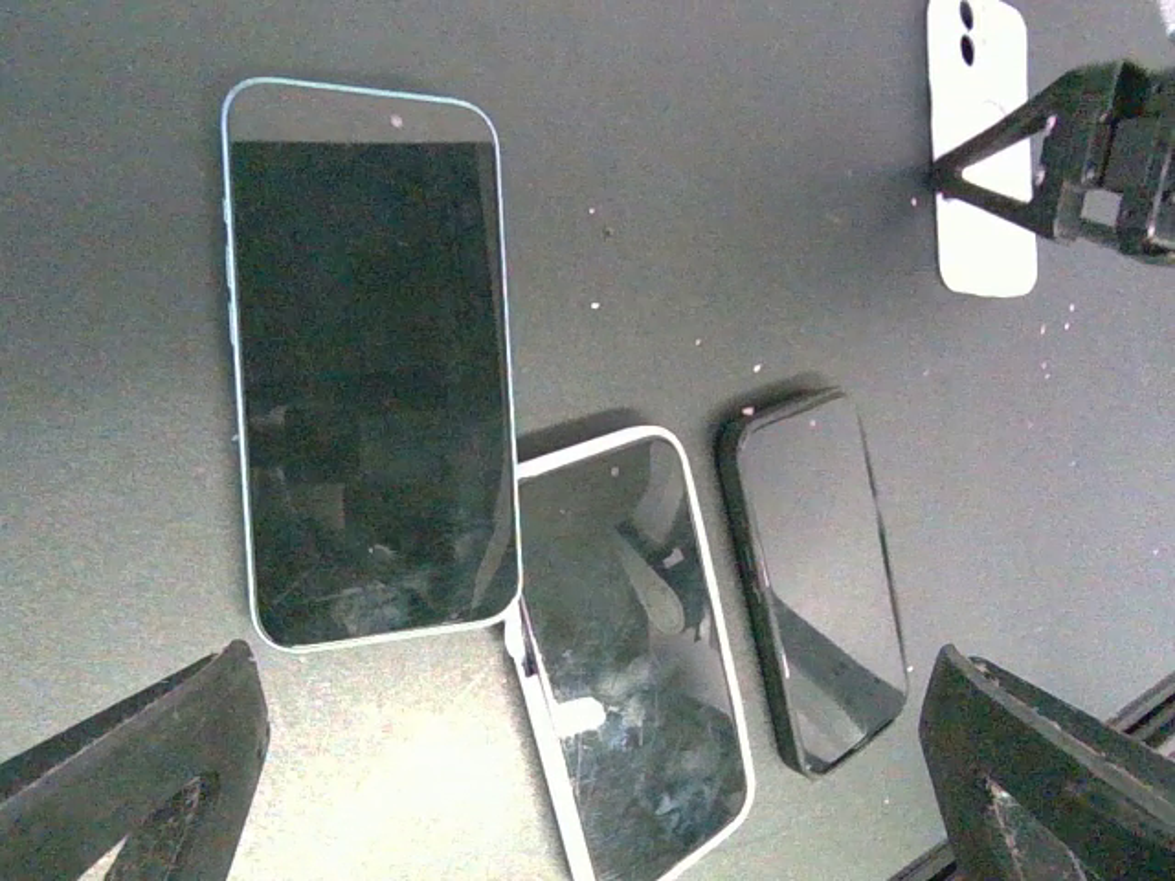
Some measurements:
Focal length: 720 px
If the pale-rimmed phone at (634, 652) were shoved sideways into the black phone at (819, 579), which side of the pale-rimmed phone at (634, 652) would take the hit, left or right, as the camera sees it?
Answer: right
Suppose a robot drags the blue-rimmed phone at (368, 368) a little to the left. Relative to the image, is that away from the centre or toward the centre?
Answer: away from the centre
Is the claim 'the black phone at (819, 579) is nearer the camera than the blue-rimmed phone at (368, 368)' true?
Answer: no
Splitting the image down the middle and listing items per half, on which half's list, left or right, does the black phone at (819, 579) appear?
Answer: right
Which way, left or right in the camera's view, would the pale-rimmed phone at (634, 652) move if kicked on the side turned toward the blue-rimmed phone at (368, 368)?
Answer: right
